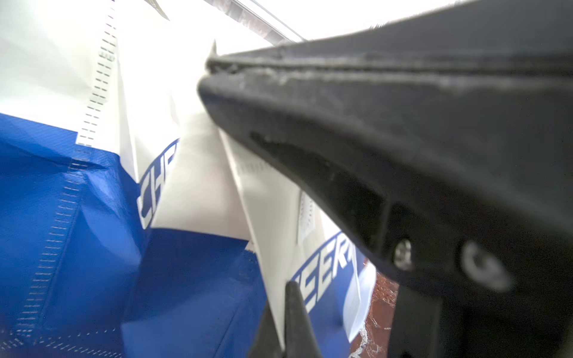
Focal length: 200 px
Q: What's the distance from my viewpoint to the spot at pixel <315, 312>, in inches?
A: I'd estimate 4.3 in.
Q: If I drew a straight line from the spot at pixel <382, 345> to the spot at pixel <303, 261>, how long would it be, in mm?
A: Around 312 mm, point to point.
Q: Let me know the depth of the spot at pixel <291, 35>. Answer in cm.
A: Roughly 49.0 cm from the viewpoint.
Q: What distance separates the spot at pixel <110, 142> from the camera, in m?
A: It's roughly 0.159 m from the lens.
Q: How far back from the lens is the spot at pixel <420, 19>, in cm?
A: Somewhere near 2.9 cm.
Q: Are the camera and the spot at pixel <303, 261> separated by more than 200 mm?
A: No.
